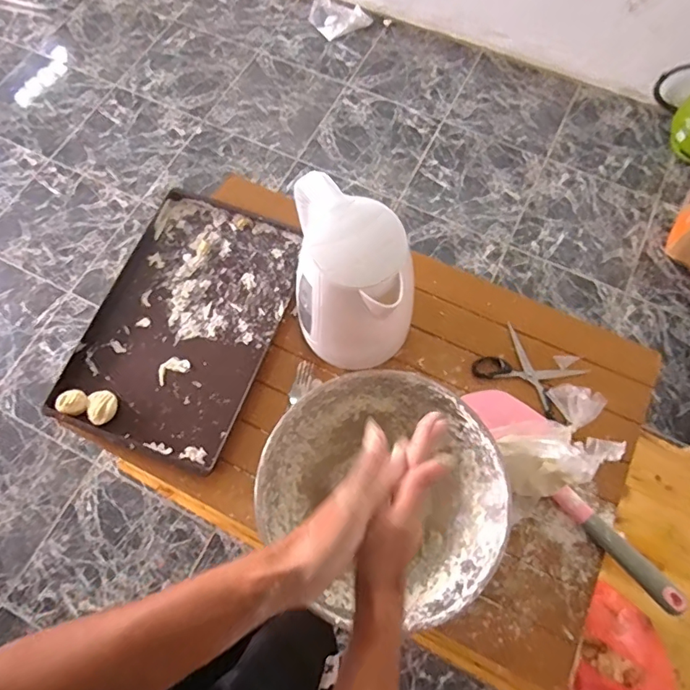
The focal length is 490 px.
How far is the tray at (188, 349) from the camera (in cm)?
69.4
